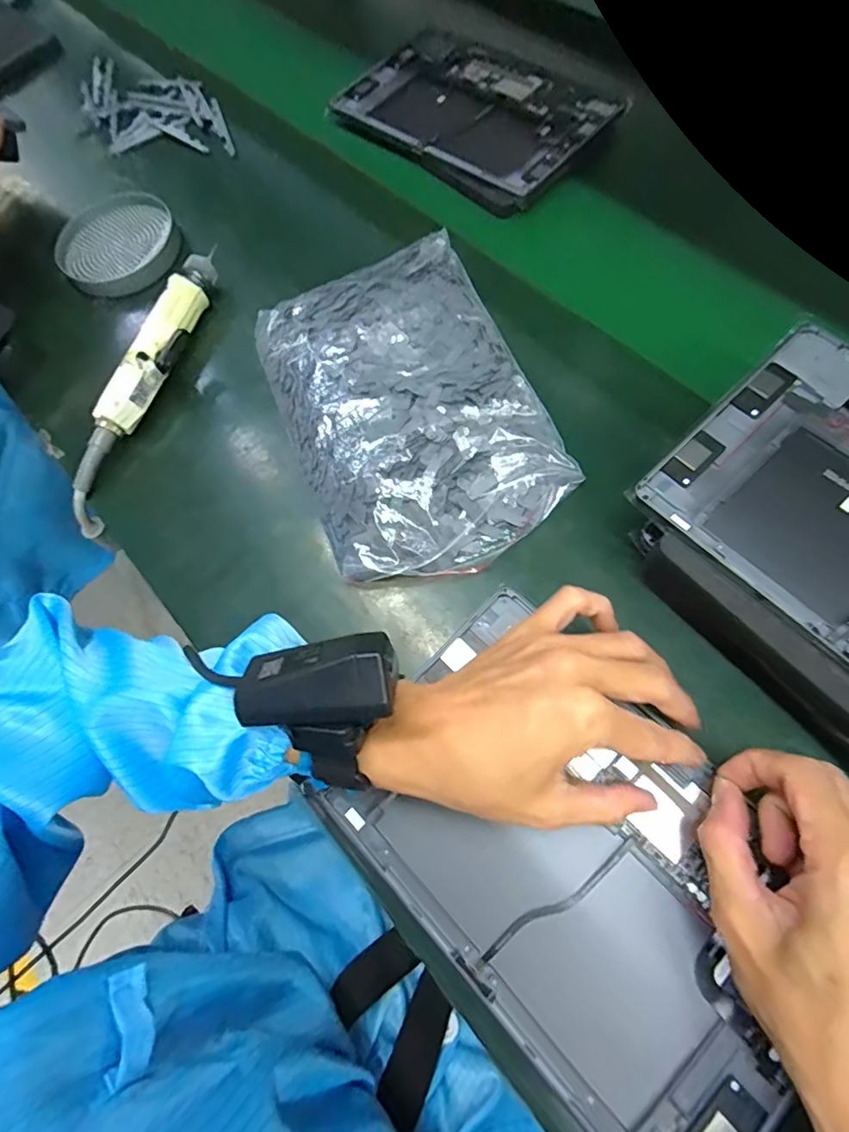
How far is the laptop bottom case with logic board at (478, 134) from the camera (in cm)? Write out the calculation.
Edges: (330, 113), (628, 104)
Physical span ≈ 30.0 cm
Span in the image = √((628 - 330)² + (113 - 104)²) = 298 px
Focal length ≈ 530 px
Distance from the camera = focal length × physical span / span in the image = 530 × 30.0 / 298 = 53.4 cm
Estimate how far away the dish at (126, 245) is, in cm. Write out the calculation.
Edges: (55, 244), (182, 244)
Physical span ≈ 12.4 cm
Span in the image = 182 - 55 = 127 px
Distance from the camera = focal length × physical span / span in the image = 530 × 12.4 / 127 = 51.7 cm
